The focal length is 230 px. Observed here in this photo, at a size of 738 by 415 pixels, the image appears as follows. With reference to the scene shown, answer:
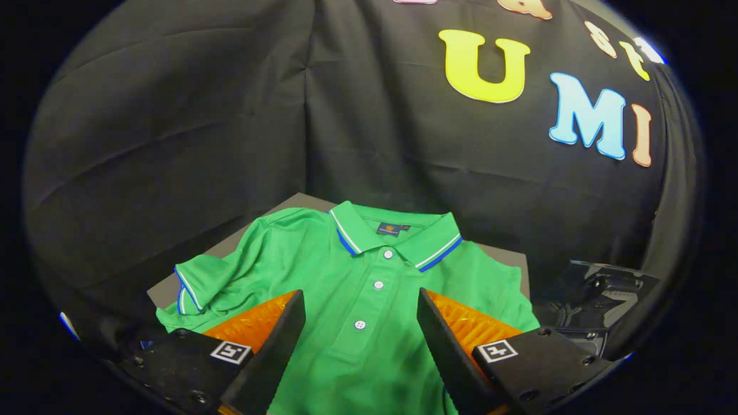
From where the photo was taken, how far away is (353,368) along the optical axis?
12.9 cm

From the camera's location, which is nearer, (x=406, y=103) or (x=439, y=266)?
(x=439, y=266)

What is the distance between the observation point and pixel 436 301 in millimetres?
127

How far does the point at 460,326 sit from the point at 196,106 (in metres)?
0.770

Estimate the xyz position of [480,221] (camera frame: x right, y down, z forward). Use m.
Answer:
(0.416, 0.060, 0.803)

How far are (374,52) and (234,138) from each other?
570 millimetres

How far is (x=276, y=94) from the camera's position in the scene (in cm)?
65.3

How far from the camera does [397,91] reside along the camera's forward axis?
69.1cm

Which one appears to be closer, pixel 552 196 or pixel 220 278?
pixel 220 278

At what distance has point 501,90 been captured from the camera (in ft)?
1.942

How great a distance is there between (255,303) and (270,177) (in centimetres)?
68.7

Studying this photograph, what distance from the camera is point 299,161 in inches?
33.35

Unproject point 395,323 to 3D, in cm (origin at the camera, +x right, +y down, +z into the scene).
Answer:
(2.3, 11.3, 17.6)

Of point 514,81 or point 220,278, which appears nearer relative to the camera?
point 220,278

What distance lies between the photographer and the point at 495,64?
1.818 feet

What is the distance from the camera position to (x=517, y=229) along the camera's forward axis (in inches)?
29.76

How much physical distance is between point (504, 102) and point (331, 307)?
81.4 cm
